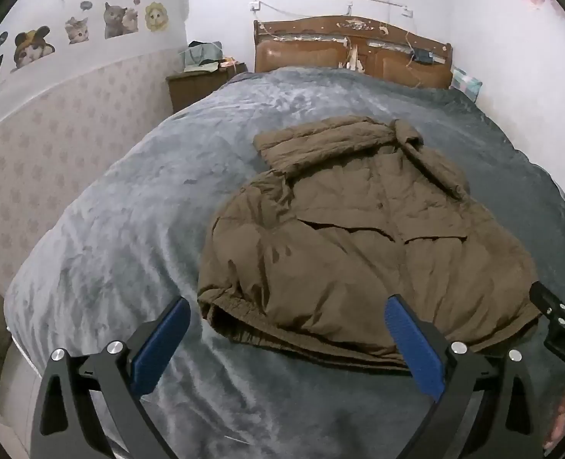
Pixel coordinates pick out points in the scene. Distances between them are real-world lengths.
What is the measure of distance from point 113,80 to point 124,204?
55.54 inches

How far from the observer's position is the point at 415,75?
1450mm

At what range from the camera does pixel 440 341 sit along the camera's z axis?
6.5 centimetres

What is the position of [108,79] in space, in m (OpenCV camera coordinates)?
(-1.155, -0.997, 1.013)

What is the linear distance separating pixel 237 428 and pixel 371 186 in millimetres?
441

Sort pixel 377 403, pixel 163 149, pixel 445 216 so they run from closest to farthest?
pixel 377 403
pixel 445 216
pixel 163 149

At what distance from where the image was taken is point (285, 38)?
1.61m

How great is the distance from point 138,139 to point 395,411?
2032mm

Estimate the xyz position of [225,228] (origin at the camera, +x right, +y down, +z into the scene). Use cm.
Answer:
(-6.7, -0.1, 27.2)

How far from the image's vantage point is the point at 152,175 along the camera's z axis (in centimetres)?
51.0

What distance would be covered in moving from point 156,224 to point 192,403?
0.993ft

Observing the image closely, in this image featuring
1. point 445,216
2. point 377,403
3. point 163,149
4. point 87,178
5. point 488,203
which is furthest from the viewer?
point 87,178

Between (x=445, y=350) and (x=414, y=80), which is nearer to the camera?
(x=445, y=350)

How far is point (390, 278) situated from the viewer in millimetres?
261

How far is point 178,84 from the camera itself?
166.7 cm

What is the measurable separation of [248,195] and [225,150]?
1.042 ft

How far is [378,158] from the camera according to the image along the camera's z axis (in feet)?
1.69

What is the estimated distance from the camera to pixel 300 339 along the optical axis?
21.3 centimetres

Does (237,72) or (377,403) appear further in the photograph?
(237,72)

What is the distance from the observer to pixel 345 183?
16.98 inches

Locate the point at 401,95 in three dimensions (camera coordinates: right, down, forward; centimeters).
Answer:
(78.4, -88.7, 124.7)

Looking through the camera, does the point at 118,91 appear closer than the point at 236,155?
No

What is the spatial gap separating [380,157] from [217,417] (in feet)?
1.91
